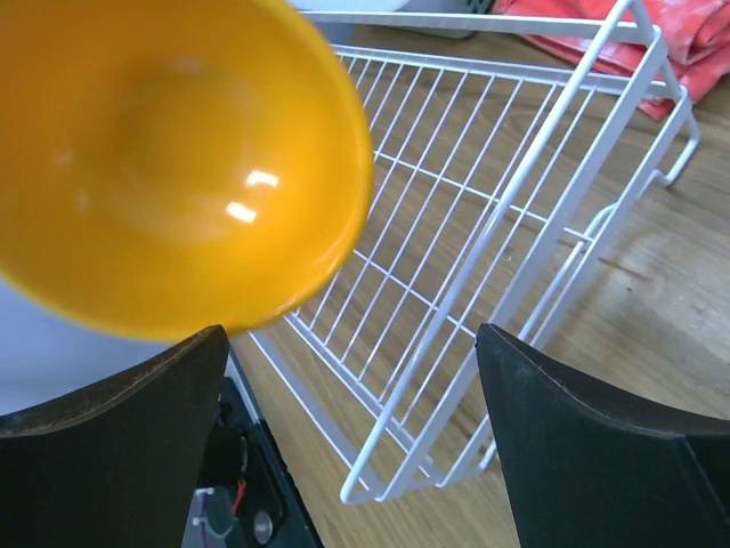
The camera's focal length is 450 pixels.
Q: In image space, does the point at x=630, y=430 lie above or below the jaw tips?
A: Below.
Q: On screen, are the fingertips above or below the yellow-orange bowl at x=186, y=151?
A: Below.
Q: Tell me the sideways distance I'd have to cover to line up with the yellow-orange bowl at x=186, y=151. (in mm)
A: Left by 57 millimetres.
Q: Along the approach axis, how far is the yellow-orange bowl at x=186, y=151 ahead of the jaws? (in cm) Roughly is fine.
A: Approximately 5 centimetres.
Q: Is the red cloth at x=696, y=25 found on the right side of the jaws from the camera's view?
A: Yes.
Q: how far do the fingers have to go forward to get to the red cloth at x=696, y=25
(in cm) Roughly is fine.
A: Approximately 16 centimetres.
